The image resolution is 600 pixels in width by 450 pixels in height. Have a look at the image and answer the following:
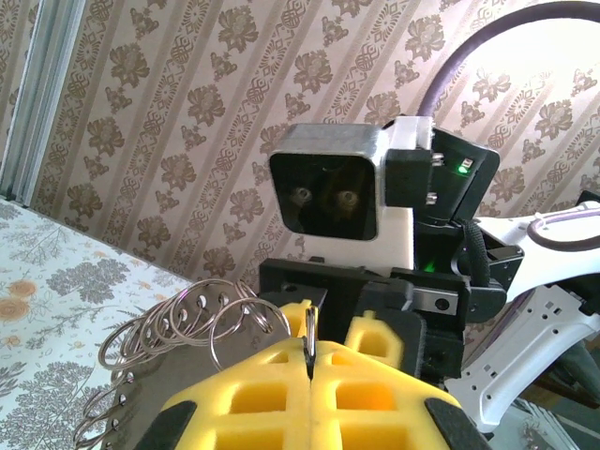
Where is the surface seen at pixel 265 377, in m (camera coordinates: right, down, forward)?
(-0.007, 0.030, 0.072)

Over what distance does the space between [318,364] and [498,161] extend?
0.199 meters

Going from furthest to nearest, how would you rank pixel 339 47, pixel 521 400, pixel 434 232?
pixel 521 400
pixel 339 47
pixel 434 232

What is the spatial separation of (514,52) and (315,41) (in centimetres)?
33.8

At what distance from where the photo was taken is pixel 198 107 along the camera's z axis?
2.106 feet

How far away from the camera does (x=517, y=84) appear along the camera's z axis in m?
0.632

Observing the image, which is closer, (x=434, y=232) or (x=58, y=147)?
(x=434, y=232)

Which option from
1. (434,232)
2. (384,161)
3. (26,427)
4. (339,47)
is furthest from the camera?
(339,47)

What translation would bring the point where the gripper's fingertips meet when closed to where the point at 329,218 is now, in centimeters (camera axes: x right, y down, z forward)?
(0.9, -3.7, 5.6)

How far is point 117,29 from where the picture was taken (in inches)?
23.55

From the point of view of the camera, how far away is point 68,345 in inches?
17.47

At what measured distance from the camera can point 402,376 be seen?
0.071 metres

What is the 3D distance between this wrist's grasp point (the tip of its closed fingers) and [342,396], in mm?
23

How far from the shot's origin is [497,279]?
0.882 feet

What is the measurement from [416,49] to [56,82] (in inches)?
24.24

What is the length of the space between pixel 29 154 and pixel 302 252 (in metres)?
0.533

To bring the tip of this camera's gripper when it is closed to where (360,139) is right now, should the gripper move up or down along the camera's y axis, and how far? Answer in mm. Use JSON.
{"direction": "up", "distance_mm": 66}

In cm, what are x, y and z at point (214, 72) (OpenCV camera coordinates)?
(-15.2, -26.2, 62.3)

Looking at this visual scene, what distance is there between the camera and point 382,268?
17.9cm

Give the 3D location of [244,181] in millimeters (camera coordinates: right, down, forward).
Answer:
(-111, -83, 688)

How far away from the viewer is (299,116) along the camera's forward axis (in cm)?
64.9

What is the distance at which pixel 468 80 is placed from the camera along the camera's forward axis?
0.630m

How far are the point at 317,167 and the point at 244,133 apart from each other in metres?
0.554

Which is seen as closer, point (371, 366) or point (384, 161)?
point (371, 366)

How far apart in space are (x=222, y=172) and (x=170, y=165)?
0.321ft

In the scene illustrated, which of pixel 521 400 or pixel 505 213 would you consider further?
pixel 521 400

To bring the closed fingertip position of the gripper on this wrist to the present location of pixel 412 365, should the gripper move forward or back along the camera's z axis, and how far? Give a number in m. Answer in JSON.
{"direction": "forward", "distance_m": 0.027}
